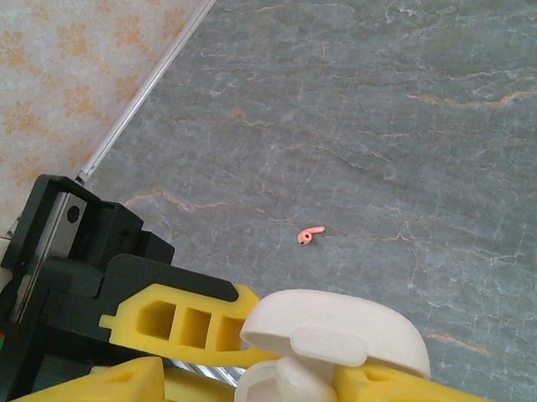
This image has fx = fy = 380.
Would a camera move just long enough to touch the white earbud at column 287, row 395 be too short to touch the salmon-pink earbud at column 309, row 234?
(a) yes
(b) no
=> (a) yes
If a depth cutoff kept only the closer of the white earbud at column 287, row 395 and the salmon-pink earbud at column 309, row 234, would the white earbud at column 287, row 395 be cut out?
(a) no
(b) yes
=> (a) no
